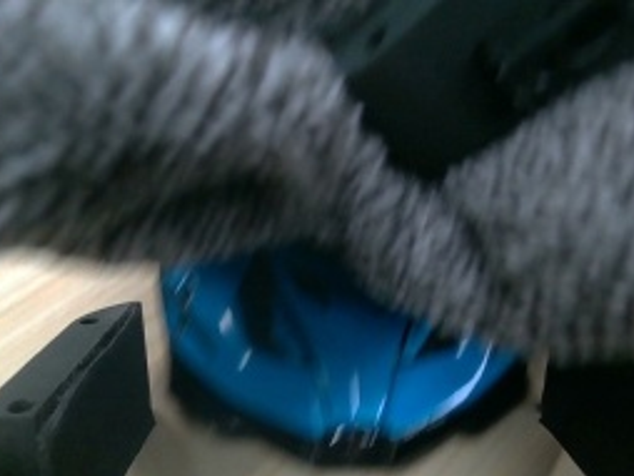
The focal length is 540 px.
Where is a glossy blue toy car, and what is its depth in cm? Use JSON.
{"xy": [313, 367], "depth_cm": 8.2}
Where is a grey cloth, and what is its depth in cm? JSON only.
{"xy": [570, 218], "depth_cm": 5.1}
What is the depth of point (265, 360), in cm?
8.3
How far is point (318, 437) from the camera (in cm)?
8.6
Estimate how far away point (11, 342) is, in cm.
11.1
